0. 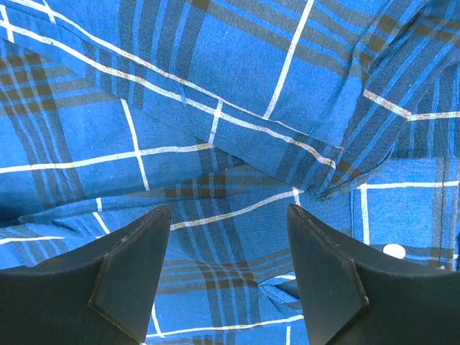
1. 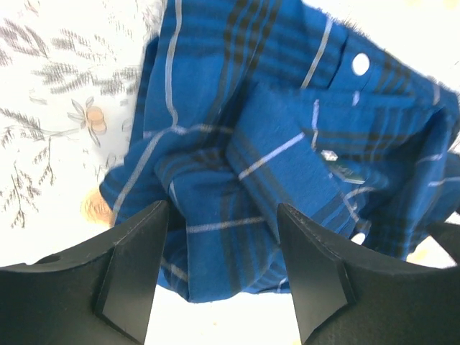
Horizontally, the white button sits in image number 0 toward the right.
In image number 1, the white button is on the right.
